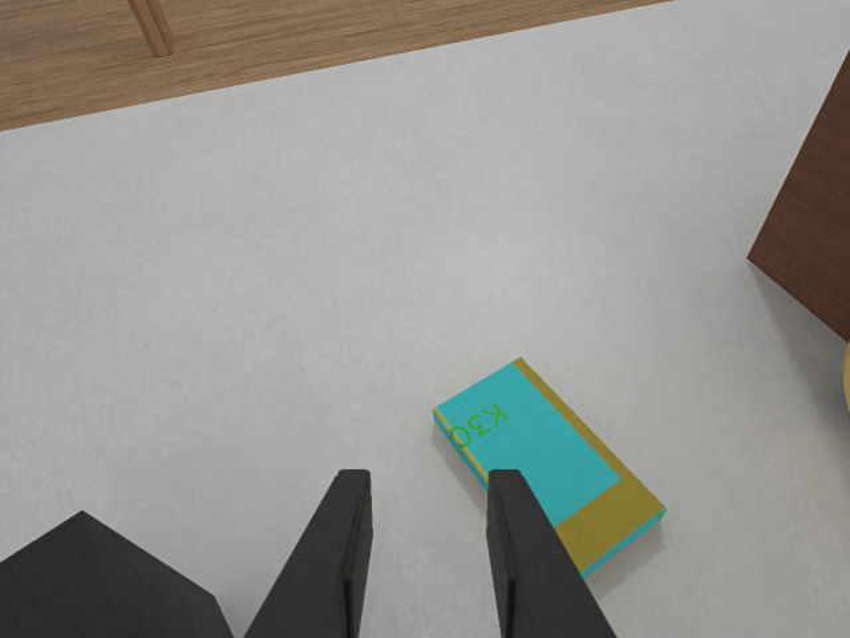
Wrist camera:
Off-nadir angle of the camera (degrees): 41 deg
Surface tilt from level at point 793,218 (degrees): 90 deg
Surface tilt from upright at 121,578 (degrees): 0 deg
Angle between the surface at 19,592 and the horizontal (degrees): 0 deg
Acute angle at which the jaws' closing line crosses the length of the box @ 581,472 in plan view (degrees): 58 deg
